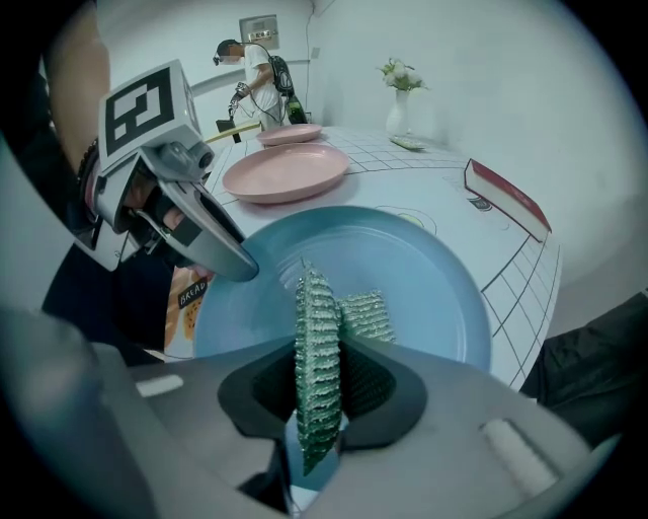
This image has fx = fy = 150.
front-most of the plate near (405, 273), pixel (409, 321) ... pixel (409, 321)
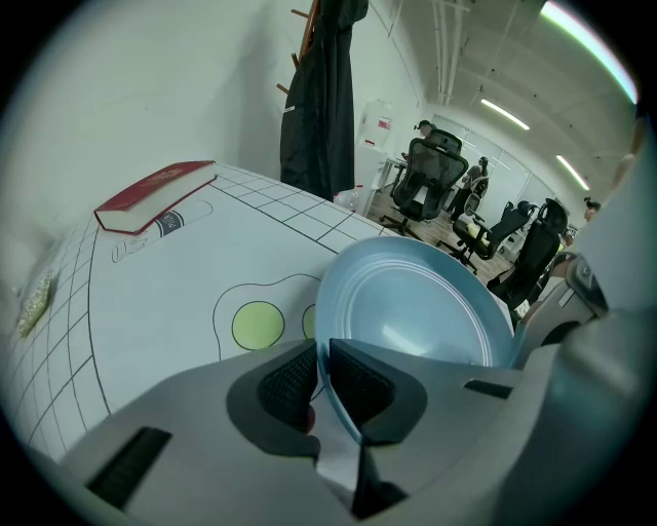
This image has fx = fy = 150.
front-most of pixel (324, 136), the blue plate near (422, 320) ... the blue plate near (422, 320)
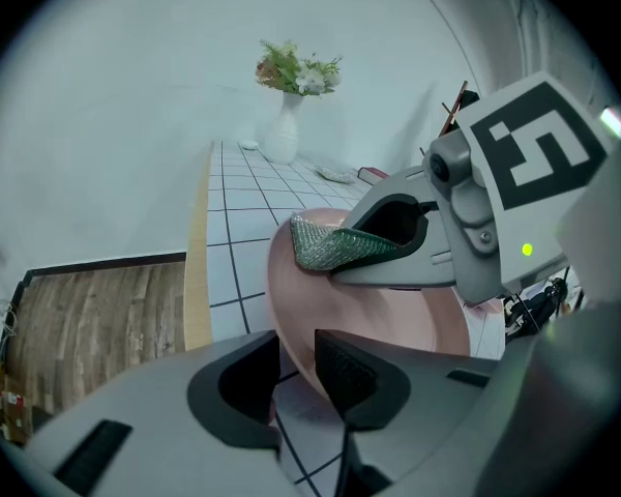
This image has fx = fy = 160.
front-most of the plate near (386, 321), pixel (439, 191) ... pixel (439, 191)
